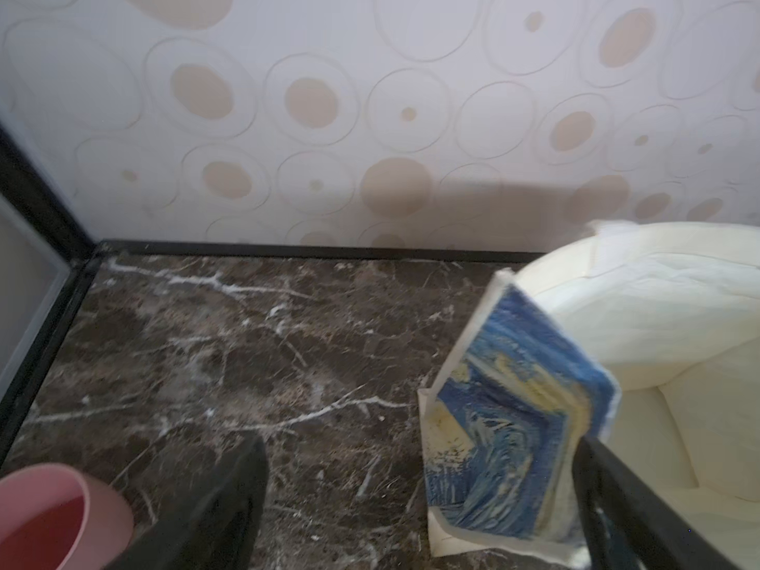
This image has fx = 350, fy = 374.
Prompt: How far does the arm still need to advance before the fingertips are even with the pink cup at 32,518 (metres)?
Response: The pink cup at 32,518: 0.091 metres.

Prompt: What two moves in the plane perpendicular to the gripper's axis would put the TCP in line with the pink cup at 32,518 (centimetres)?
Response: It's 29.6 centimetres to the left and 20.0 centimetres down in the gripper's frame.

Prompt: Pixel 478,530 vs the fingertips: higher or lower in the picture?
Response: In the picture, pixel 478,530 appears lower than the fingertips.

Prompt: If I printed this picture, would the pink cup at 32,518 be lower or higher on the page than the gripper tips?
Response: The pink cup at 32,518 is lower in the picture.

